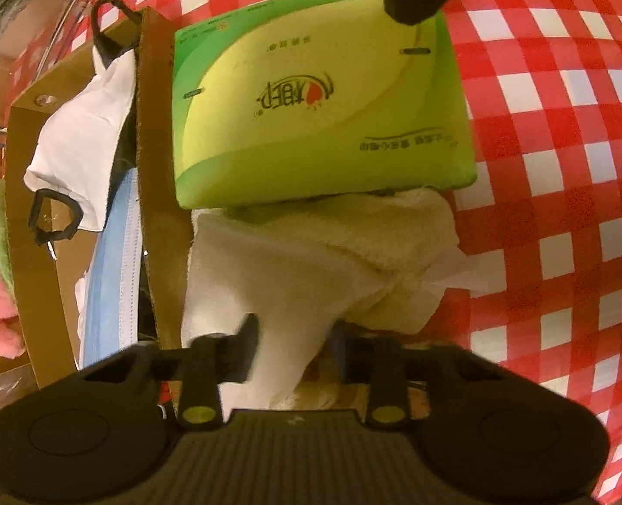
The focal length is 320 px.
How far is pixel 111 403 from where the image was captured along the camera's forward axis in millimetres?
53

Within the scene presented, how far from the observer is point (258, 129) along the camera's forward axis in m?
0.12

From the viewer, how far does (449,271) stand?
16.8cm

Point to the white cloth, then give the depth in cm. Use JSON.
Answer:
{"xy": [303, 273], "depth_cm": 14.4}

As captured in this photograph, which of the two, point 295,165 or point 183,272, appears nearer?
point 295,165

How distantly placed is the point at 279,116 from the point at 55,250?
304 millimetres

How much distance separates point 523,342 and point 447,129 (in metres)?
0.16

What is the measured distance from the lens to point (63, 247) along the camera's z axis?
26.0cm

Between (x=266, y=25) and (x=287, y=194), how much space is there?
74mm

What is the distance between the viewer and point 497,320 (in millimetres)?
177

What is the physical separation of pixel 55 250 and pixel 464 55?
0.40 metres

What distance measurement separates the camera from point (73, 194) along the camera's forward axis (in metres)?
0.21

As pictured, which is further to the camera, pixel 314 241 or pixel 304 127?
pixel 314 241

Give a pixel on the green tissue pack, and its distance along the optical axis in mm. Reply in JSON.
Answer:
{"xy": [316, 100], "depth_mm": 108}

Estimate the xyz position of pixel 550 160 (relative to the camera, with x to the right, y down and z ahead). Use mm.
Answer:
(151, -56, 156)

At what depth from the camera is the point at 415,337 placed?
0.19 metres

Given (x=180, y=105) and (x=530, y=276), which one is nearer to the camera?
(x=180, y=105)

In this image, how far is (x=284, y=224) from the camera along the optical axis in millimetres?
143

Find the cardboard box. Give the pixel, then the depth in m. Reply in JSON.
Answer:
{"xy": [154, 212], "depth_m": 0.159}

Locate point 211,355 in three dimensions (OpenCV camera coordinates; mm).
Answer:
(-29, 30, 87)
